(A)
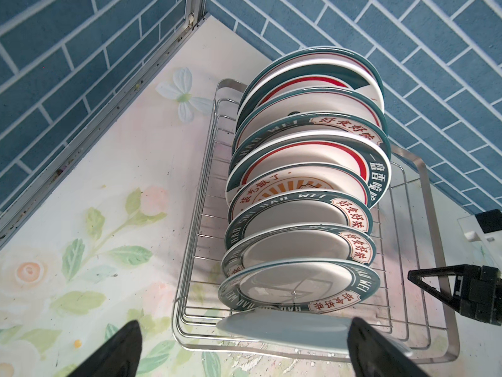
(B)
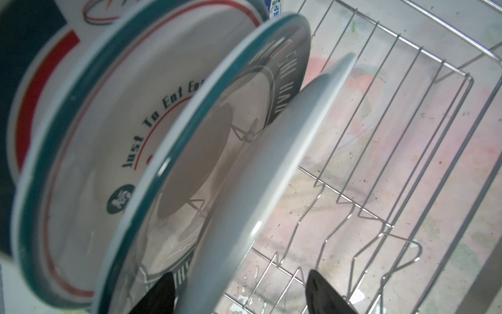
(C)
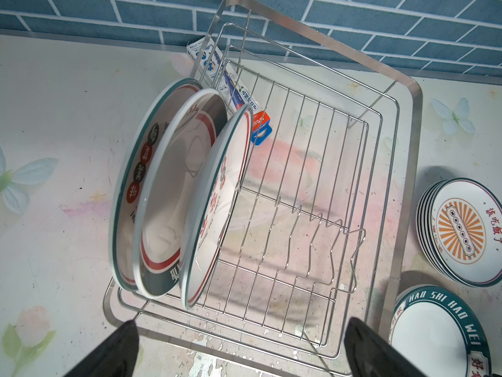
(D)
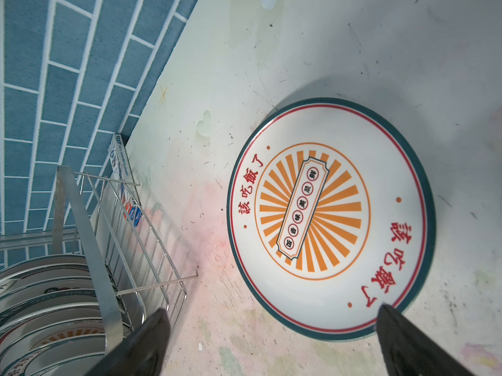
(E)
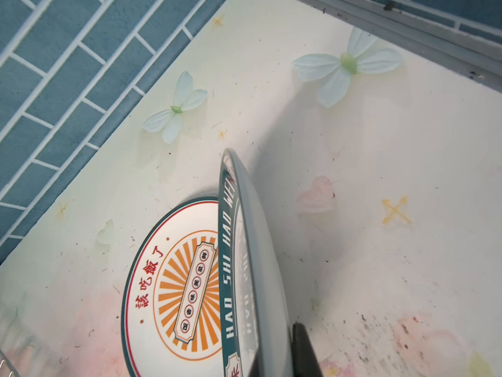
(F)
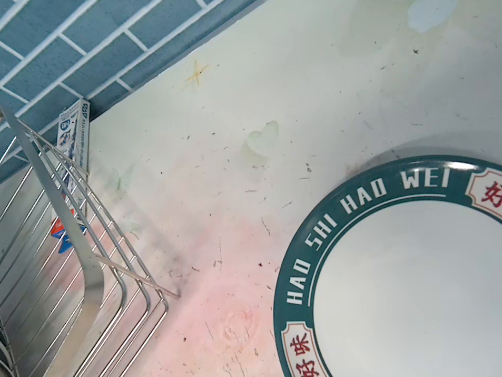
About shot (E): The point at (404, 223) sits 169 millimetres from the camera.
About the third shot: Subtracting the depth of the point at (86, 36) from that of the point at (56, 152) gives -73 millimetres.
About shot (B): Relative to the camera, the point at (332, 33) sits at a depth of 275 millimetres.
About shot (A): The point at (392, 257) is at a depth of 461 millimetres.
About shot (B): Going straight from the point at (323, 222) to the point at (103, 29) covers 269 millimetres.
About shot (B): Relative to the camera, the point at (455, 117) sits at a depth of 271 millimetres.
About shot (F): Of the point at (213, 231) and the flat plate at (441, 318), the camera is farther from the point at (213, 231).
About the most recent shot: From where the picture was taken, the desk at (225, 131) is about 367 millimetres away.
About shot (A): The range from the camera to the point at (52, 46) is 254 millimetres.
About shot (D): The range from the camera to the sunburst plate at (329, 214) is 165 millimetres.
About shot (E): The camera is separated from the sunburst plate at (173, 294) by 246 millimetres.
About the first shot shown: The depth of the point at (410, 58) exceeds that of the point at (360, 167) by 201 millimetres.
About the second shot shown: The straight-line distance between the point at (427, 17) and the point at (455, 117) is 130 millimetres.
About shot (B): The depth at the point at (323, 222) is 250 millimetres.
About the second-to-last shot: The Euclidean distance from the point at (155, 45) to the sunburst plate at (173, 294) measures 372 millimetres.
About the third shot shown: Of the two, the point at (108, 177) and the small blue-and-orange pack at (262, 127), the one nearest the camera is the point at (108, 177).
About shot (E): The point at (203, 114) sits 333 millimetres from the camera.
